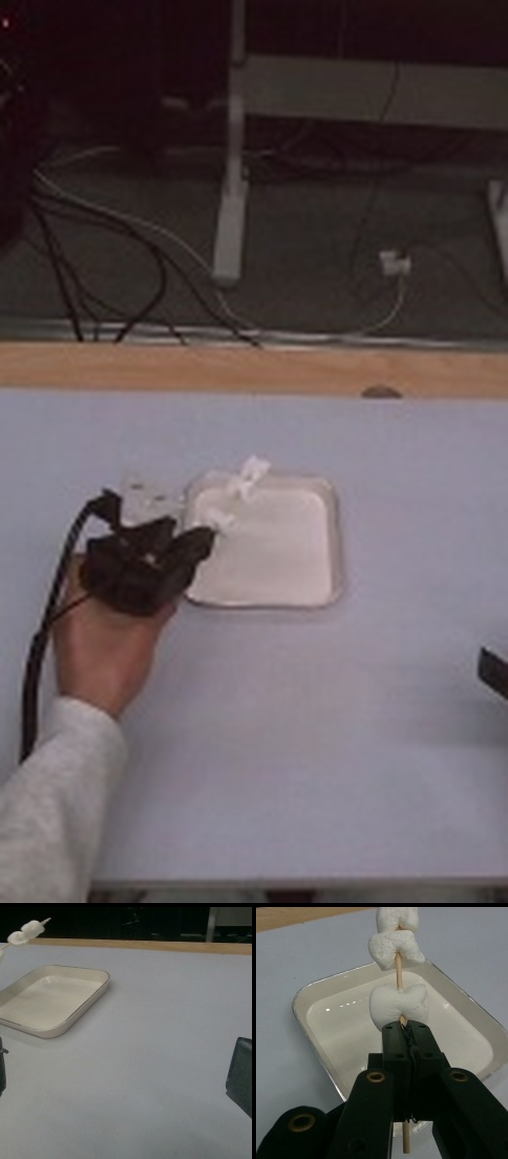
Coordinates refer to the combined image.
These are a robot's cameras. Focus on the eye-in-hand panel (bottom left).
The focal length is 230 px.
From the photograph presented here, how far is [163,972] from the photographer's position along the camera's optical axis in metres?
0.36

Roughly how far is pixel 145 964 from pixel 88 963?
0.11 metres

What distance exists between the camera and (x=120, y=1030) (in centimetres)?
26.1

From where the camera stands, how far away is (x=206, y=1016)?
267mm

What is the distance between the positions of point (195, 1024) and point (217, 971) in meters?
0.12

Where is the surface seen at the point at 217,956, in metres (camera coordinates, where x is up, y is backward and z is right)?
(0.118, -0.375, 0.139)

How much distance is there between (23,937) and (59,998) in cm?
9.5

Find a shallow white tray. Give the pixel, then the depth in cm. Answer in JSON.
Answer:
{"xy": [51, 996], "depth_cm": 33.3}

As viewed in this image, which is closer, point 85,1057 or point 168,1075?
point 168,1075

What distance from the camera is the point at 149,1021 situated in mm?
268

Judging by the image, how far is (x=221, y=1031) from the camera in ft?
0.81

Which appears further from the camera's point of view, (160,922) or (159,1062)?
(160,922)

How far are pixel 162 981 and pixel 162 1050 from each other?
0.447ft

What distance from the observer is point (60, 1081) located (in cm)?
21.1

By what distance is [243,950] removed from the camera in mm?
418

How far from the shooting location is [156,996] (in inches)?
12.10

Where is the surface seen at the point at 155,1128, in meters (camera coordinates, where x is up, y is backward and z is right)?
(-0.070, -0.172, 0.021)

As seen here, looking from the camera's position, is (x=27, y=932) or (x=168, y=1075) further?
(x=27, y=932)
